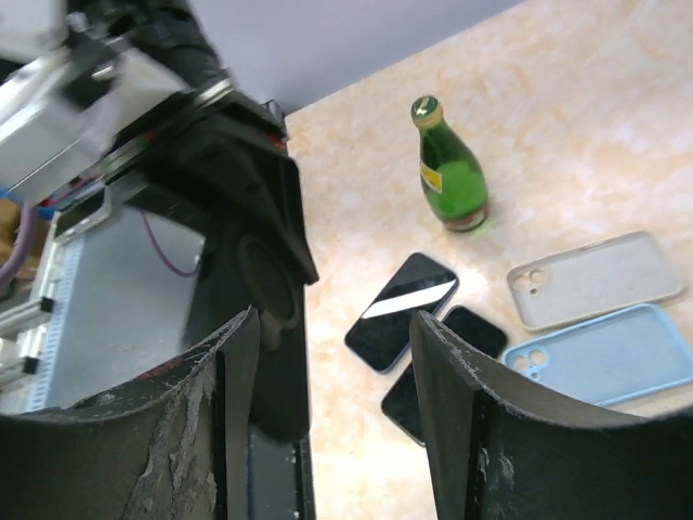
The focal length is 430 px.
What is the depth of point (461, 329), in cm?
46.4
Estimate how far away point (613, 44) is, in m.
0.549
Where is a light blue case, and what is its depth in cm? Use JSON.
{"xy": [619, 356], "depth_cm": 39.2}
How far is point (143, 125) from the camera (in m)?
0.184
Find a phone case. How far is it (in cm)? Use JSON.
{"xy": [592, 281], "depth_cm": 43.2}
